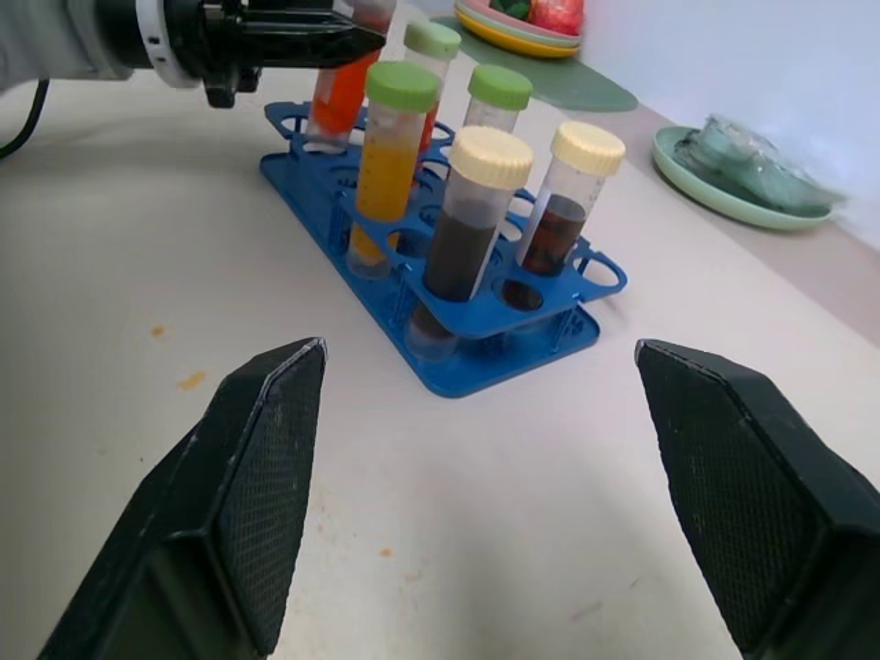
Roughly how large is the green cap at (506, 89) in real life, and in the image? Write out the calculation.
Real size: about 3.2 cm
Edge pixels: (472, 78), (530, 97)
Size in the image = sqrt((530 - 472)^2 + (97 - 78)^2) = 61 px
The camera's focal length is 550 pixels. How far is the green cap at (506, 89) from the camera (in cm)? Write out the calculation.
Depth = focal length * real size / size in the image = 550 * 3.2 / 61 = 28.9 cm
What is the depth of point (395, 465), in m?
0.236
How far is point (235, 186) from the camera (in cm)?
36.3
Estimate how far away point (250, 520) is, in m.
0.065
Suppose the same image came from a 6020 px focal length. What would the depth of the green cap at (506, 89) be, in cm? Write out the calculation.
Depth = focal length * real size / size in the image = 6020 * 3.2 / 61 = 315.8 cm
